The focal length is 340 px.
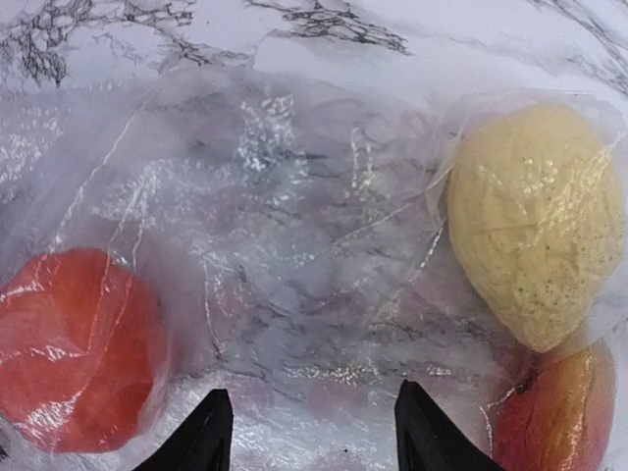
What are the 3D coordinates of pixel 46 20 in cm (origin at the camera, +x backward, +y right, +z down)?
(-16.8, -19.9, -16.3)

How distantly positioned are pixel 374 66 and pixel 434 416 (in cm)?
15.1

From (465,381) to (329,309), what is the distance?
0.237 ft

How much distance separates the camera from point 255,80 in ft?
0.499

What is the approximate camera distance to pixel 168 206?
5.73 inches

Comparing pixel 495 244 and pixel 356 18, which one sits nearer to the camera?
pixel 495 244

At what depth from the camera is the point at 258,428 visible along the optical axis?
0.132 meters

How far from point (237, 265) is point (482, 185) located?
10.0 cm

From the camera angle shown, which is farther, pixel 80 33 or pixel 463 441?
pixel 80 33

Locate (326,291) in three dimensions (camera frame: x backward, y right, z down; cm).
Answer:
(-13.9, 0.8, 2.4)

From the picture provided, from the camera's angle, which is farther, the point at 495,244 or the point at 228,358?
the point at 228,358

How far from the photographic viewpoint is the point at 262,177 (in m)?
0.146

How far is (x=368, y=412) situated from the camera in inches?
5.19

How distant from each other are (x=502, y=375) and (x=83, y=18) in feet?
1.079

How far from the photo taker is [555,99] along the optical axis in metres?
0.148

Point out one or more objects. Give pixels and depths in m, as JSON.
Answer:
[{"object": "yellow fruit", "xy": [535, 221], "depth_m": 0.082}]

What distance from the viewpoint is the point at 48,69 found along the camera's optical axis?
16.1 cm

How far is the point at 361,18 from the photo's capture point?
0.511 ft
